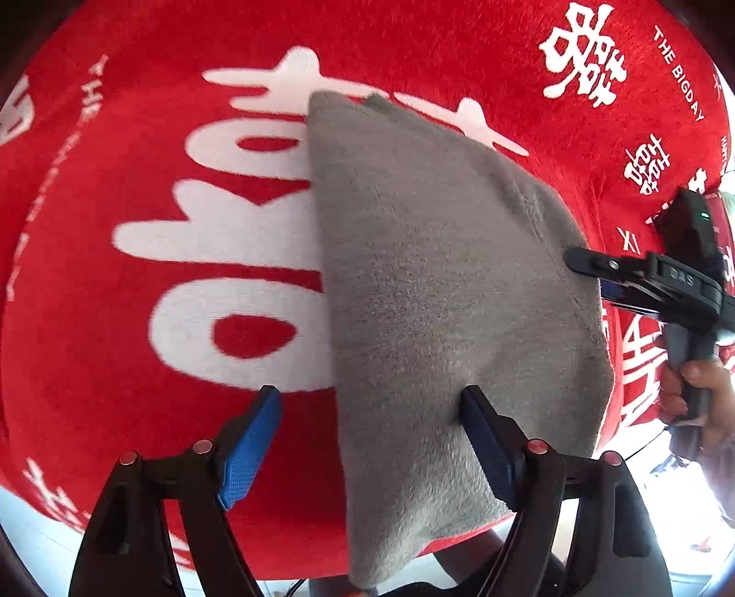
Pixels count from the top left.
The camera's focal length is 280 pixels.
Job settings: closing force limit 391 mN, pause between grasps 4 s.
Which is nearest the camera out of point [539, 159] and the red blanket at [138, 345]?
red blanket at [138, 345]

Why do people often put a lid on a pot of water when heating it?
A lid keeps heat and steam in, so the water boils sooner.

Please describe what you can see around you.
A grey piece of fabric lies on a soft red surface printed with white lettering. My black gripper jaws reach in from the bottom of the view. On the right, a hand holds another black gripping device against the edge of the fabric.

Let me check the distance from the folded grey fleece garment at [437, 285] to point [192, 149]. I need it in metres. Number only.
0.209

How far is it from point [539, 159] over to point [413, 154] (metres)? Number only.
0.286

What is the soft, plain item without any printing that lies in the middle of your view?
It is a piece of grey cloth that looks like a folded garment.

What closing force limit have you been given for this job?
My closing force limit for this job is 391 mN.

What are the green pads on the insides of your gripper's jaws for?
The pads on the insides of my jaws are blue, not green, and they look meant for gripping things.

